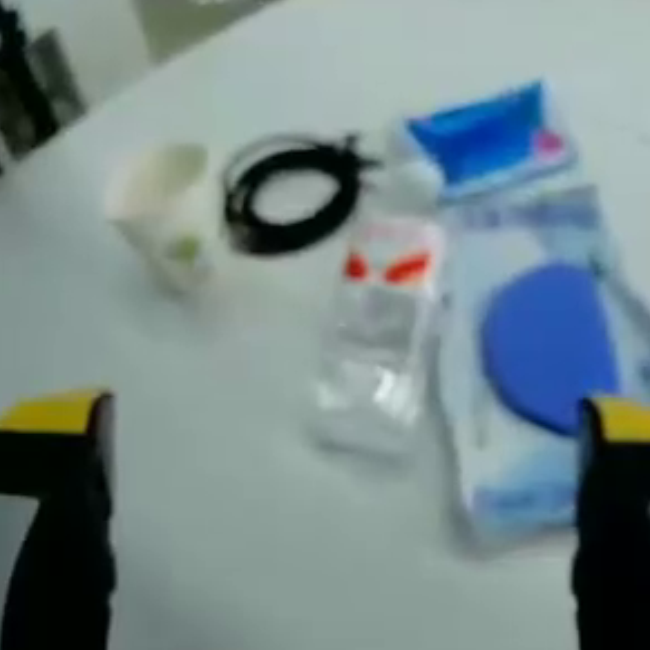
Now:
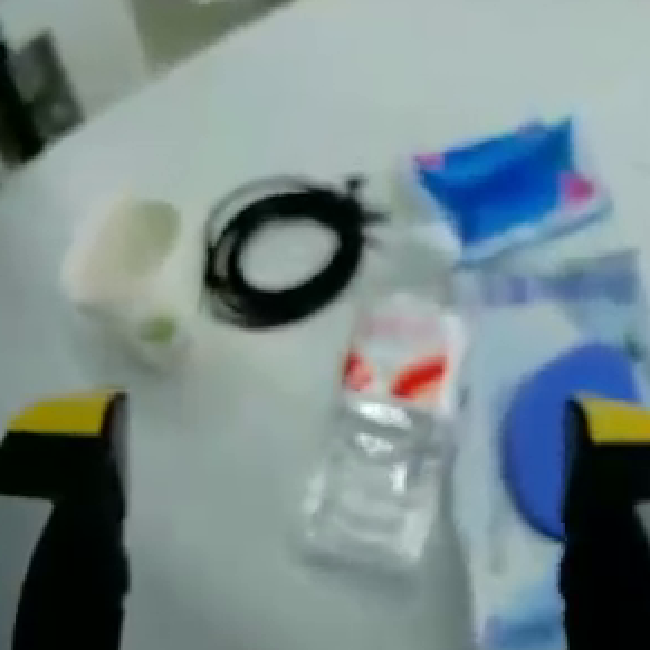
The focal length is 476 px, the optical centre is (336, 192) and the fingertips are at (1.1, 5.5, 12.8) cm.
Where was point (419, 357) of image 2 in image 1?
[407, 252]
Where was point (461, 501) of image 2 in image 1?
[446, 385]
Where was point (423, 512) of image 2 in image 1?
[412, 393]
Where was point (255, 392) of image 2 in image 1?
[265, 307]
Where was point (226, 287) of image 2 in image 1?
[241, 220]
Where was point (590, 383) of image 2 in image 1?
[559, 298]
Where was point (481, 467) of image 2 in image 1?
[463, 358]
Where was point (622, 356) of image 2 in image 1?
[586, 275]
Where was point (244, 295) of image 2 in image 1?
[256, 228]
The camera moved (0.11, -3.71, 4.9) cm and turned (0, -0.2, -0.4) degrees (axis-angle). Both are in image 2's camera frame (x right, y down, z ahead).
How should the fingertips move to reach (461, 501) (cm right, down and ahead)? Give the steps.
Match in image 1: (446, 385)
Lens distortion: too large to triangulate
Depth by eye ≈ 16.9 cm
Right of the camera ≈ 5.4 cm
Down from the camera ≈ 13.4 cm
From the fingertips = (right, down, depth) − fingertips = (5.4, 13.4, 16.9) − (1.1, 5.5, 12.8) = (4.3, 7.9, 4.1) cm
Between the fingers? no
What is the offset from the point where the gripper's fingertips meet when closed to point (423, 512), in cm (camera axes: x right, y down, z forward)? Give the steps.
Match in image 1: (412, 393)
Lens distortion: too large to triangulate
Depth by eye ≈ 16.9 cm
Right of the camera ≈ 3.7 cm
Down from the camera ≈ 13.8 cm
From the fingertips = (right, down, depth) − fingertips = (3.7, 13.8, 16.9) − (1.1, 5.5, 12.8) = (2.6, 8.3, 4.1) cm
Between the fingers? no
